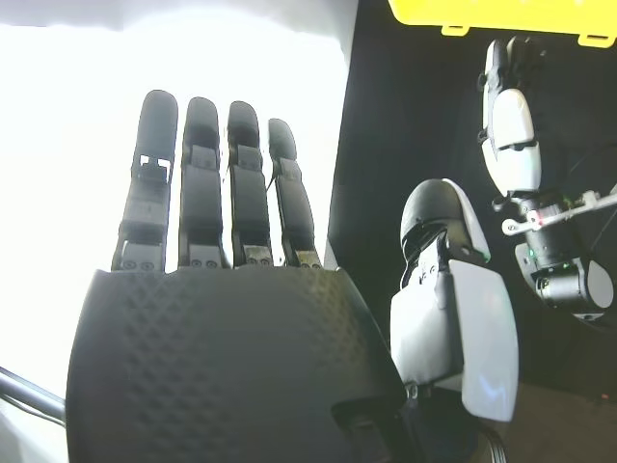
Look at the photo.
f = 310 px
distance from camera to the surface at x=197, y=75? I'd say 0.367 meters.
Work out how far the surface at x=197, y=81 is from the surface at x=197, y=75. It's about 0.007 meters.
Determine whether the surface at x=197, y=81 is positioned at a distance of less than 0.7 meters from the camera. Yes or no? yes
